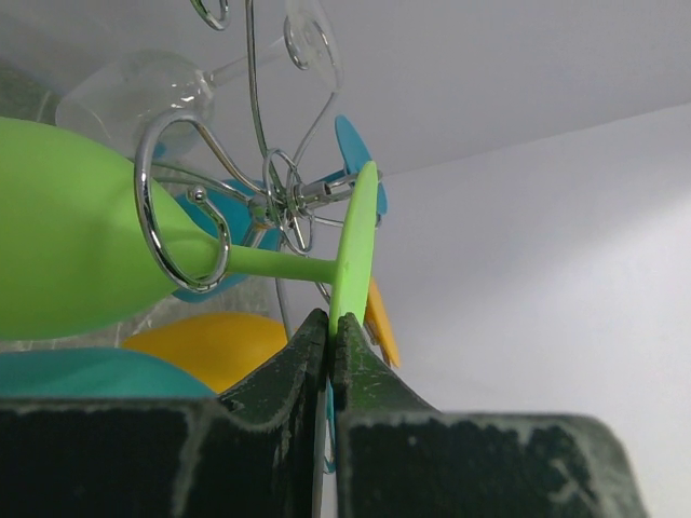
Operator: What's the z-distance of the surface at column 516, row 36 from the camera (inches)? Return JSON.
Robot: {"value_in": 21.3}
Operator: In the actual world, the surface at column 370, row 119 is how far from the surface at column 433, row 281 (inches)? Return JSON.
Robot: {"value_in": 13.3}
Operator: Give me the range from the camera to the surface at column 370, row 119. [inches] Return JSON.
Robot: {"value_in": 26.9}
Operator: How far back from the lens is the surface at column 674, row 298 (inches)? Return JSON.
Robot: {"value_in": 29.5}
Operator: Which is more close to camera, the surface at column 433, row 281 or the surface at column 499, row 73? Return JSON.
Robot: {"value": "surface at column 499, row 73"}
Operator: What's the z-distance of the surface at column 688, row 138 from the camera (inches)? Return JSON.
Robot: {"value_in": 30.4}
Operator: The surface at column 688, row 468 — depth (inches)? Return JSON.
Robot: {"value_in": 28.0}
Operator: Work out how far the surface at column 688, row 138 is from the surface at column 516, row 36. [inches] Return JSON.
Robot: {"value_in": 17.7}
